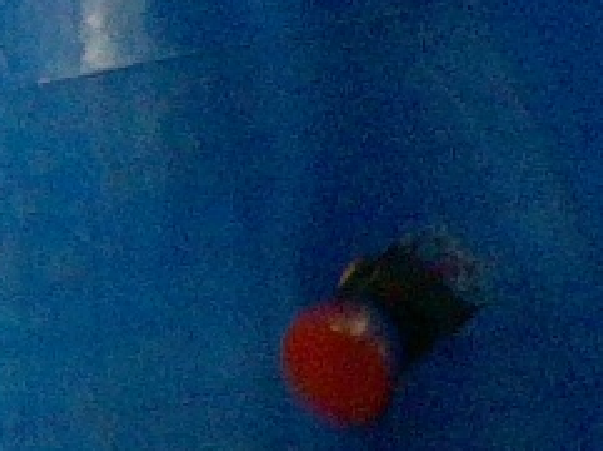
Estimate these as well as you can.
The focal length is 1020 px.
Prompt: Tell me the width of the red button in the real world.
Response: It's about 3.9 cm across.

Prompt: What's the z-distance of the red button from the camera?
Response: 32.8 cm from the camera.

